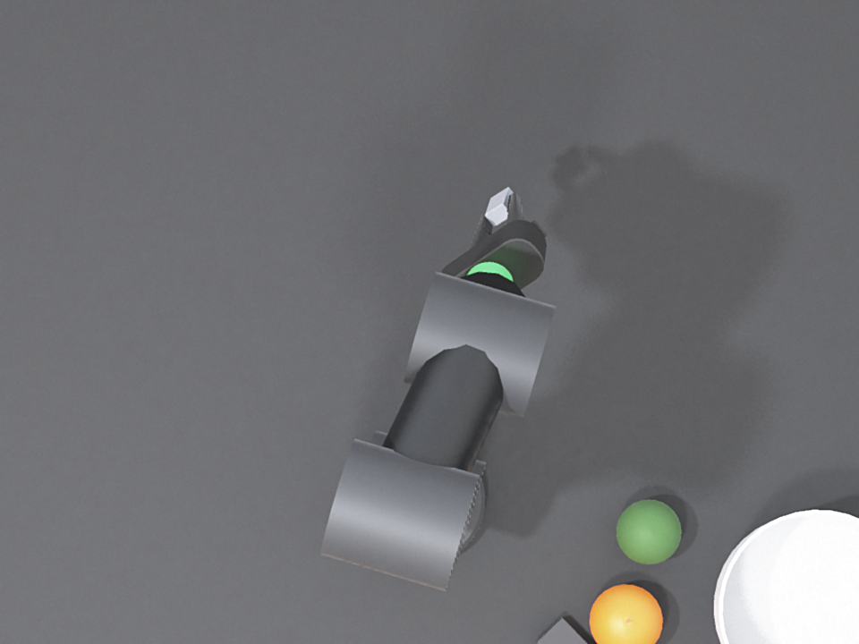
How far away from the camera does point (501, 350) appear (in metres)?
2.84

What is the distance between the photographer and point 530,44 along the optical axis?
3.36m

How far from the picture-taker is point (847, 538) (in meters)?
3.31

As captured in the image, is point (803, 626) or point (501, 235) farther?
point (803, 626)

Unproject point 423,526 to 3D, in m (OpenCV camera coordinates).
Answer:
(-0.005, 0.174, 2.723)

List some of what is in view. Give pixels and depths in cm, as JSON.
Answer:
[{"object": "ball", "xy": [649, 531], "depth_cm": 325.3}]

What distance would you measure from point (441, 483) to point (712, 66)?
0.79 m

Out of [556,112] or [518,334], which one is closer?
[518,334]

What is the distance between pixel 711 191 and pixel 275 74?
474mm

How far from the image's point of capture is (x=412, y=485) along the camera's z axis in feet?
8.97

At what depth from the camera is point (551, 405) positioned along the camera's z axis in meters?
3.33

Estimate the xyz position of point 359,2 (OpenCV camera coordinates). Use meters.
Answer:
(-0.074, -0.336, 3.364)

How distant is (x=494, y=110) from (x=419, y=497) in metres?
0.73

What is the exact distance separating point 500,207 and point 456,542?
1.700 ft

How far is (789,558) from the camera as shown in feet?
10.87

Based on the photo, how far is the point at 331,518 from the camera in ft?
8.95

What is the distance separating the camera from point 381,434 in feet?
10.28

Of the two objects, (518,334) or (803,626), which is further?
(803,626)
